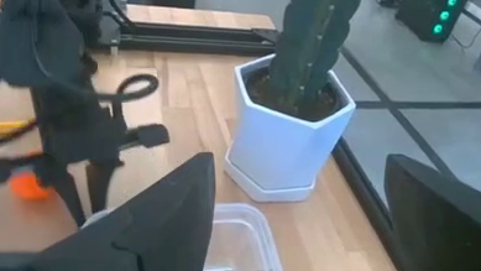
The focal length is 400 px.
* **fingertip plane to the tupperware seen at 233,262:** 23.4 centimeters
* **the tupperware seen at 233,262 horizontal side vs hand:** Left
* **hand-cam up/down offset from the tool axis to the tupperware seen at 233,262:** Down: 23.4 centimeters
